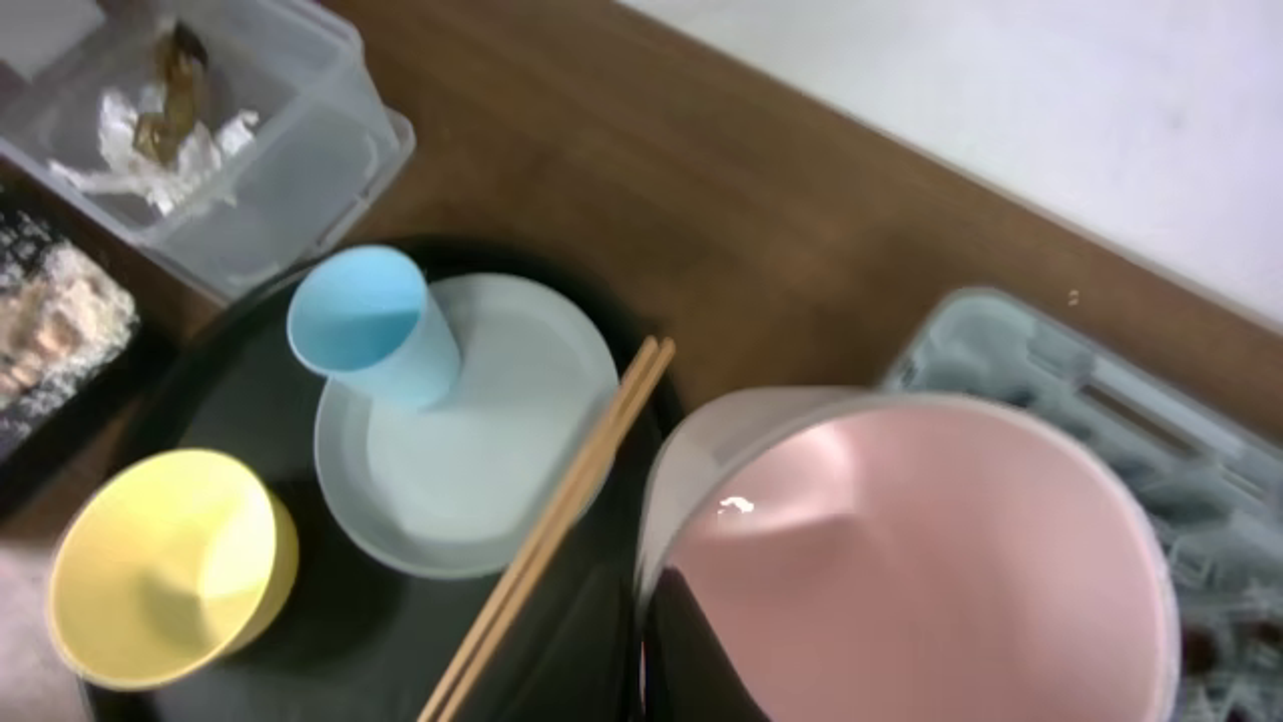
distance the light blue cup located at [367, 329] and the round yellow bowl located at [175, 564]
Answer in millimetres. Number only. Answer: 179
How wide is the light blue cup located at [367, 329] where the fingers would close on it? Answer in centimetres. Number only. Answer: 7.2
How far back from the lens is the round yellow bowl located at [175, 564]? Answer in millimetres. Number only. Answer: 381
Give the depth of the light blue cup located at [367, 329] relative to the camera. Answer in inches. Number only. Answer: 15.2
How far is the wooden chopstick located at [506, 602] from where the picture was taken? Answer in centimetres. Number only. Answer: 34.7
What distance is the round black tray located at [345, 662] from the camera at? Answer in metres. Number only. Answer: 0.358
